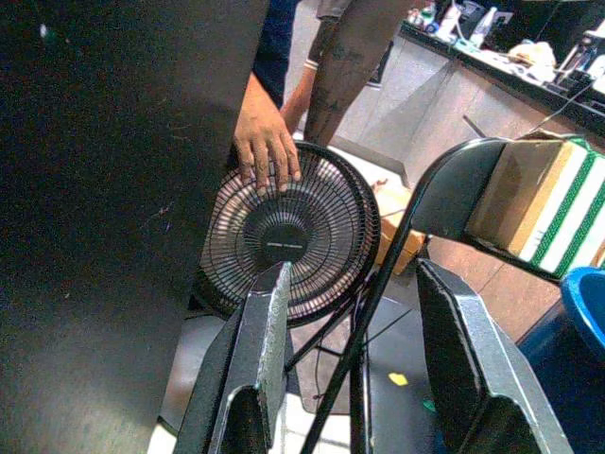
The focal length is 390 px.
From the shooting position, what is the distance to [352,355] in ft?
1.954

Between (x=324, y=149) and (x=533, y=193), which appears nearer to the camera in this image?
(x=533, y=193)

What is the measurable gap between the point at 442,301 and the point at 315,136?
0.597 m

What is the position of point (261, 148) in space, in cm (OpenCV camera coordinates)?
(-6.5, -10.4, 50.5)

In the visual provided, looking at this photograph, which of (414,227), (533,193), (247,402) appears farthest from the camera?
(414,227)

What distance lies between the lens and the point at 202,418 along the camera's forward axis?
67 mm

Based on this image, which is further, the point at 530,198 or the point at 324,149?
the point at 324,149

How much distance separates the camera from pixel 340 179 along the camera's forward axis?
2.119ft

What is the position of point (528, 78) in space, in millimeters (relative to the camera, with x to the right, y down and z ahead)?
(743, -505, 1287)

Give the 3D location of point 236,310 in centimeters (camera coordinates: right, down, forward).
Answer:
(-1.7, 2.0, 9.0)

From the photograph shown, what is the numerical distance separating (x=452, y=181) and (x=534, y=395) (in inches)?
21.78

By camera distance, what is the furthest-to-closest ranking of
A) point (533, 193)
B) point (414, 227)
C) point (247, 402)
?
1. point (414, 227)
2. point (533, 193)
3. point (247, 402)

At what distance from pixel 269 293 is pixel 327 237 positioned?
0.584 m

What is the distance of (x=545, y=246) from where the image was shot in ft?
1.652

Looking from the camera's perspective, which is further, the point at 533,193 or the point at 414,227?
the point at 414,227

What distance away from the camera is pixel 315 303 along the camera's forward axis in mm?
680

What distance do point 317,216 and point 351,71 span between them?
245 millimetres

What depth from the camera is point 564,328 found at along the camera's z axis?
1.259 feet

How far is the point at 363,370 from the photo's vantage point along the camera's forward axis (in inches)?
22.74

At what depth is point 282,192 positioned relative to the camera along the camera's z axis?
614 mm

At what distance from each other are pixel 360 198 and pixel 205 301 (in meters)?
0.318

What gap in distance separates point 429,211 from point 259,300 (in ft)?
1.767

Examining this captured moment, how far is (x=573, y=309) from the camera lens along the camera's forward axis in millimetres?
367
